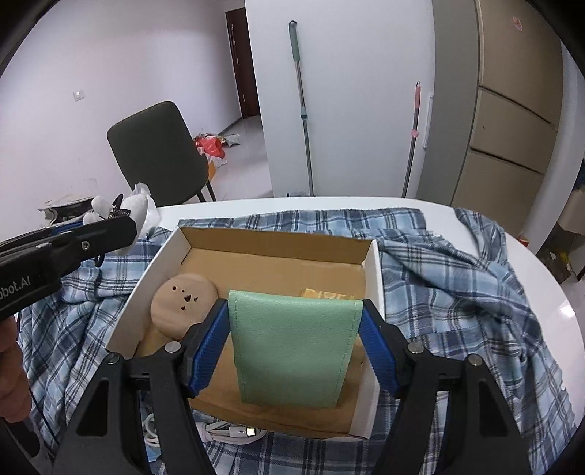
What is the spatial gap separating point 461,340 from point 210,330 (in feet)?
0.767

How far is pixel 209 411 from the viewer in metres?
0.124

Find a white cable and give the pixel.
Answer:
[234,433]

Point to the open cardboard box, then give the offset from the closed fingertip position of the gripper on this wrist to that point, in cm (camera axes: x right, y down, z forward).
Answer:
[377,263], offset (7.8, -1.8, 6.7)

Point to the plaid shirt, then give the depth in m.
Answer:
[457,263], 0.188 m

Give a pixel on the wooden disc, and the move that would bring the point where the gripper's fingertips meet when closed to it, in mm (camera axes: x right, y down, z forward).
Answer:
(183, 305), offset (-113, 27, 79)

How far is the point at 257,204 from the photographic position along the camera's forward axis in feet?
1.169

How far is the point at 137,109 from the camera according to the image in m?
1.391

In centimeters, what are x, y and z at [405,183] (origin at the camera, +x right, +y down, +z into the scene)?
(52.5, -28.0, 91.3)

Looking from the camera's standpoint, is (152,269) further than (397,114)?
No

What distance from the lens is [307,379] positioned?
11.8 centimetres

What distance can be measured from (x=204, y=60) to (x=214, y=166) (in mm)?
1742

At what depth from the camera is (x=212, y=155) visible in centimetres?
212.9

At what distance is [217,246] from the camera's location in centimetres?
27.3

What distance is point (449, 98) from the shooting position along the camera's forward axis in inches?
25.31

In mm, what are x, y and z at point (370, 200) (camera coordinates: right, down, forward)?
(128, -71, 342)

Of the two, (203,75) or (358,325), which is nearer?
(358,325)

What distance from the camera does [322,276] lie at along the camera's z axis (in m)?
0.241

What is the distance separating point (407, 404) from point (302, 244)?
20.2 cm

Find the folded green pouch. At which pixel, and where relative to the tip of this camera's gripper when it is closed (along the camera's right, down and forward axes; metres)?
(293, 347), offset (0.000, 0.020, -0.016)

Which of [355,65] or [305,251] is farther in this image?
[355,65]

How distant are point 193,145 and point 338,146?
30.53 inches
